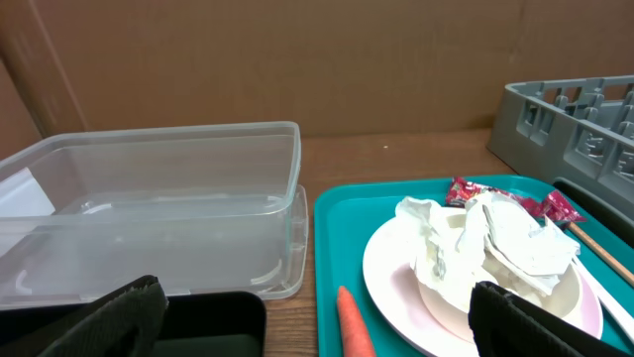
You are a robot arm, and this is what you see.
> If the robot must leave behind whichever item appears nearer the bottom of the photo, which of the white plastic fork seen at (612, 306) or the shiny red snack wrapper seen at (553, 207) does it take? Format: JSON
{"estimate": "the shiny red snack wrapper"}
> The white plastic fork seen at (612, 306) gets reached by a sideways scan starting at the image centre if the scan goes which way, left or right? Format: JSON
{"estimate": "right"}
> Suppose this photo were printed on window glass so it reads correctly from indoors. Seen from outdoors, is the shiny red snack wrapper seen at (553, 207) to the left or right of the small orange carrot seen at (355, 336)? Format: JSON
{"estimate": "left"}
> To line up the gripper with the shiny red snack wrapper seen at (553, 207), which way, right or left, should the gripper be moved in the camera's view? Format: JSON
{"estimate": "right"}
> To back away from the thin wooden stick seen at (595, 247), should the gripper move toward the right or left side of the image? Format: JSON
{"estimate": "left"}
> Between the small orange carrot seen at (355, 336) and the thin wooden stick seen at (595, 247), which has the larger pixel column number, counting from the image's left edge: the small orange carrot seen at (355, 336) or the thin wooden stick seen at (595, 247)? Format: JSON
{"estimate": "the thin wooden stick"}
